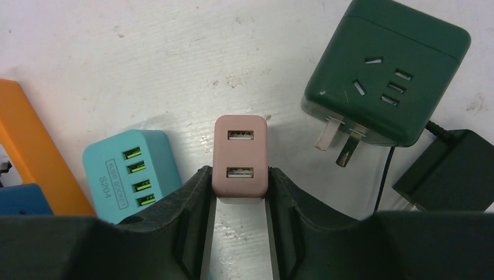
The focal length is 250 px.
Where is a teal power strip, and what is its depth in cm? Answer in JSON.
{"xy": [133, 175], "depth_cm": 16.1}
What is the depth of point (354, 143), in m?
0.149
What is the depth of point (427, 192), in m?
0.138
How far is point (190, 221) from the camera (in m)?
0.082
